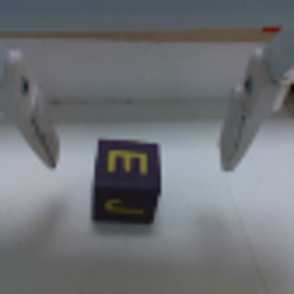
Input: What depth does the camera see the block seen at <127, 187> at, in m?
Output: 0.185 metres.
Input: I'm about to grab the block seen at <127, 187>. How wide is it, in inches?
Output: 1.3 inches.
